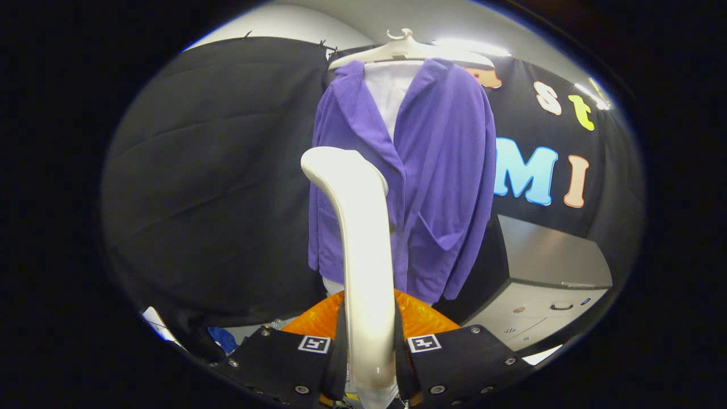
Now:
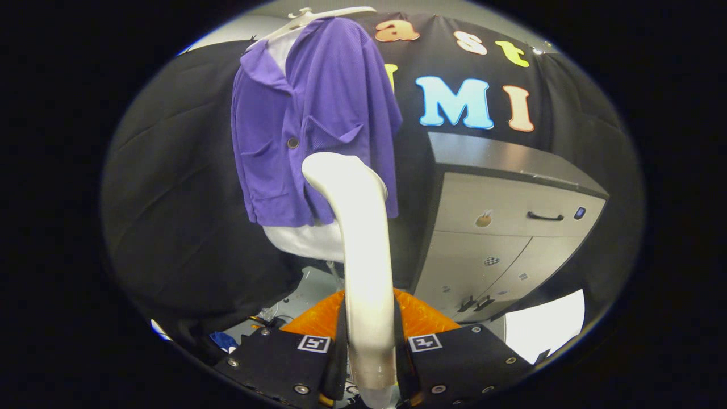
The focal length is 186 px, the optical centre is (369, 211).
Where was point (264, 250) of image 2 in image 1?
[298, 273]
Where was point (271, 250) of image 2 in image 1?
[305, 275]
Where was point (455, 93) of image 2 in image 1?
[525, 162]
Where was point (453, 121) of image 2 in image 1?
[516, 193]
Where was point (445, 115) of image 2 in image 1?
[510, 185]
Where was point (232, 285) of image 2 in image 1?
[254, 295]
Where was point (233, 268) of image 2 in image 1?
[261, 281]
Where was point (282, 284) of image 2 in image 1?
[305, 304]
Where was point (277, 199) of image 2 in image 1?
hidden
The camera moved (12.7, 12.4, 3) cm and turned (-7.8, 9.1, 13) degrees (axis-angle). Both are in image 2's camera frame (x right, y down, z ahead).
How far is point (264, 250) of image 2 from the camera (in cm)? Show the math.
Same point in image 1: (298, 273)
Lens distortion: too large to triangulate
Depth ≈ 99.4 cm
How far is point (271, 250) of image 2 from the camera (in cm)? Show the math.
Same point in image 1: (305, 275)
Lens distortion: too large to triangulate
Depth ≈ 103.5 cm
